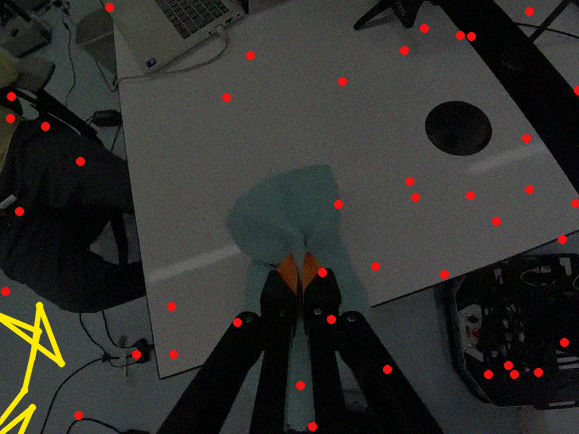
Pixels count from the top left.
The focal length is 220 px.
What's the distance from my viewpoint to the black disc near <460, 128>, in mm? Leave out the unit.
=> 307
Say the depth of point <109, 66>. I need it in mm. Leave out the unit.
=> 1240
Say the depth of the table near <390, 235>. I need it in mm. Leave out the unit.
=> 287
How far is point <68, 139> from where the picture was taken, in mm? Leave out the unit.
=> 615
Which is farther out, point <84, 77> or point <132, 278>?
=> point <84, 77>
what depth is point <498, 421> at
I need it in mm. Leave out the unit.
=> 827
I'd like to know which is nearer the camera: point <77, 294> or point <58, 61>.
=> point <77, 294>
